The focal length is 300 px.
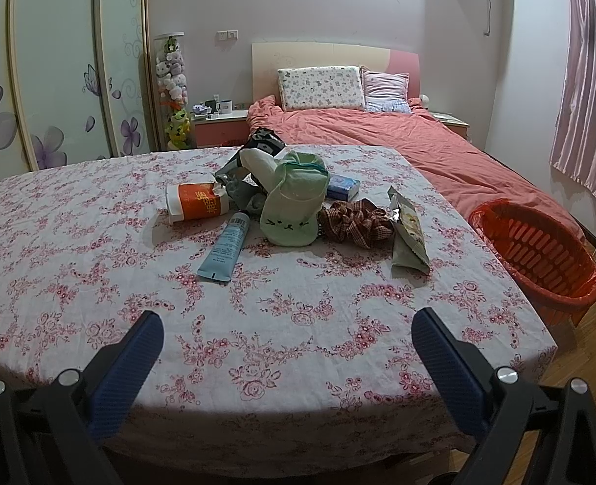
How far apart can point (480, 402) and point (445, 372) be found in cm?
2.3

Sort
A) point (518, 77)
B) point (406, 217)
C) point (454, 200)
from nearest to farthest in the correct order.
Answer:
point (406, 217) < point (454, 200) < point (518, 77)

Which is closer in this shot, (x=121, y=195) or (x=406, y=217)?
(x=406, y=217)

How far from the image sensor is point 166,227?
388 mm

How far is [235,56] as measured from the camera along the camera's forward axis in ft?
6.90

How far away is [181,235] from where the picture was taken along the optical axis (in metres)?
0.38

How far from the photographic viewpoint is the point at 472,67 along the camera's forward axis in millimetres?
2343

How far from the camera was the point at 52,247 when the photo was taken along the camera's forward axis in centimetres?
33.8

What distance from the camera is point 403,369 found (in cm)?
22.8

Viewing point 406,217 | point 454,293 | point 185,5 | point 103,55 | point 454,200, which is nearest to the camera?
point 454,293

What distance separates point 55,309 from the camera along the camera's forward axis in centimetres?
25.0

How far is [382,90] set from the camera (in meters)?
2.23

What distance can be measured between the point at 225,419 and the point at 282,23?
8.653 feet

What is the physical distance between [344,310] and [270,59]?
7.842 feet

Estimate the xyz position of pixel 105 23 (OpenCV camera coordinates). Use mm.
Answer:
(-1152, -1309, 1162)

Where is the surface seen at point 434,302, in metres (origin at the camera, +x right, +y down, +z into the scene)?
(0.144, 0.063, 0.290)

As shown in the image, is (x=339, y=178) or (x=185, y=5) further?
(x=185, y=5)

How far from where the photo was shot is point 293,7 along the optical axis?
6.298ft

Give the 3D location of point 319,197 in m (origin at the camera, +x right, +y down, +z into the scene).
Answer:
(0.027, -0.055, 0.366)

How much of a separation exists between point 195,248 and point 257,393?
0.20 meters

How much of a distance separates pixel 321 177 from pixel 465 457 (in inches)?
38.56

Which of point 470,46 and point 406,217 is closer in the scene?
point 406,217

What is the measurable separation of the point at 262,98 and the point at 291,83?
0.27m
